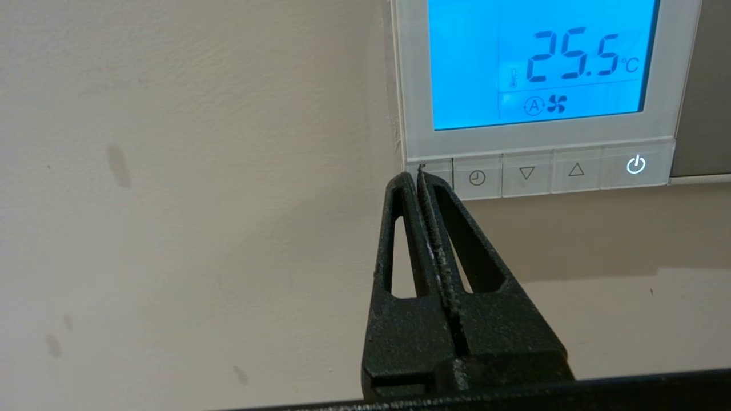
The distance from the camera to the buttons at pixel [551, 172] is 116 mm.
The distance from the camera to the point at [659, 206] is 134 mm.
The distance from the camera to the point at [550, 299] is 149 mm.
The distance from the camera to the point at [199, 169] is 136 mm.
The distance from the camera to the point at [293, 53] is 121 mm.
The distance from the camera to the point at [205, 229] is 144 mm.
